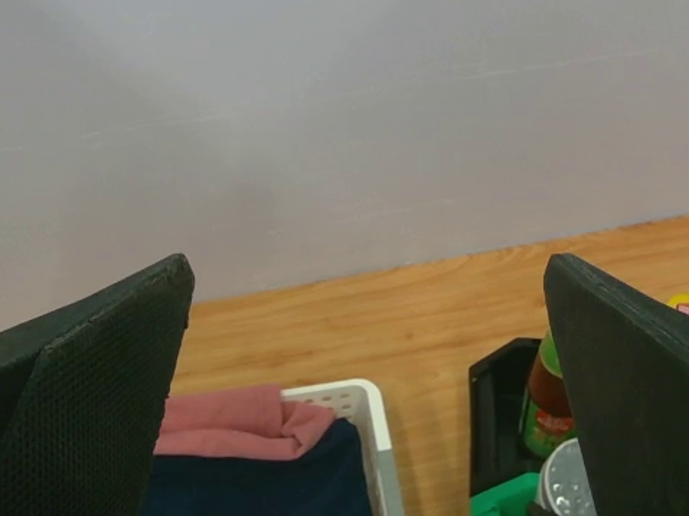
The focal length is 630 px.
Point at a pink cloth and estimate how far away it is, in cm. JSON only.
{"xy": [238, 423], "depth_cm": 49.3}
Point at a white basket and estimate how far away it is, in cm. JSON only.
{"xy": [352, 398], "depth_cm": 51.9}
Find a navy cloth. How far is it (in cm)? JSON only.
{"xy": [310, 487], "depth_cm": 47.1}
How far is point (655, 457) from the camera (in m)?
0.092
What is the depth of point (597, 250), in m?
0.712
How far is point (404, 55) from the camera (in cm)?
56.1
